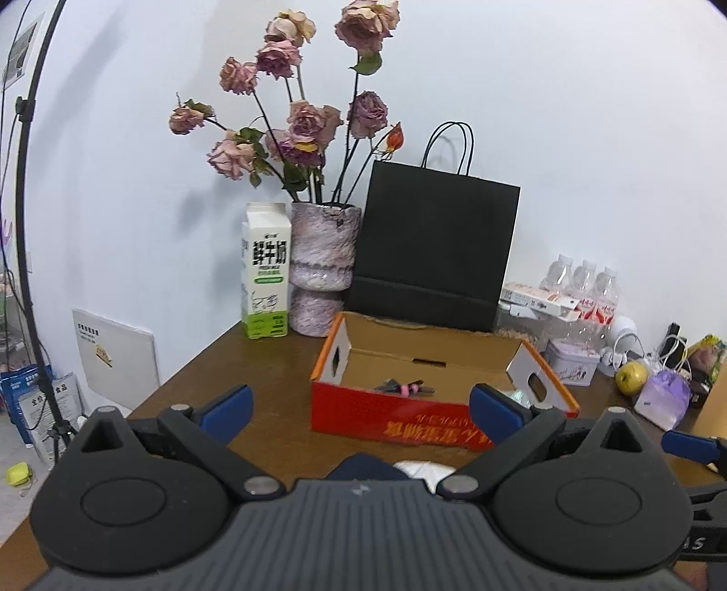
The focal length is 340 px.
Could you tell me the width of the black paper bag located at (432, 249) (centimetres)?
Answer:
25cm
What does the milk carton located at (266, 226) measure lengthwise (centimetres)?
Answer:
24cm
Give an estimate of the distance between the milk carton located at (266, 226) and the black paper bag located at (432, 249). (Unit: centimetres)
Answer:
28cm
